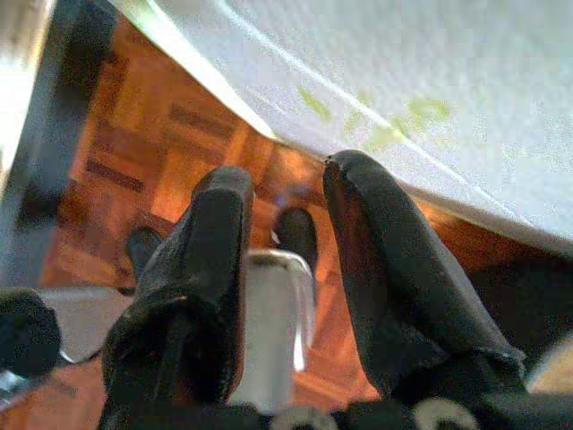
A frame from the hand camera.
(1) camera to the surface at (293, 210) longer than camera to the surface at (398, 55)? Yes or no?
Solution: yes
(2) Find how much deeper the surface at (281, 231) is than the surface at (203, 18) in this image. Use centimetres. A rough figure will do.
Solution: 45 cm
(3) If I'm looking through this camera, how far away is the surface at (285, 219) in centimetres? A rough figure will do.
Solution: 66 cm
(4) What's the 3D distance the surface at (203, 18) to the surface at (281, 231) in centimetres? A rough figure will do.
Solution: 47 cm
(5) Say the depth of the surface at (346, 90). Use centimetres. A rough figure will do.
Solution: 20 cm
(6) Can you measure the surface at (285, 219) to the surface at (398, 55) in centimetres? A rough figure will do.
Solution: 54 cm
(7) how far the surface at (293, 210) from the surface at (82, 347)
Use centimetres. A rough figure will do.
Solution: 40 cm
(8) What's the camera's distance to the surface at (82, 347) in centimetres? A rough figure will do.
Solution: 40 cm
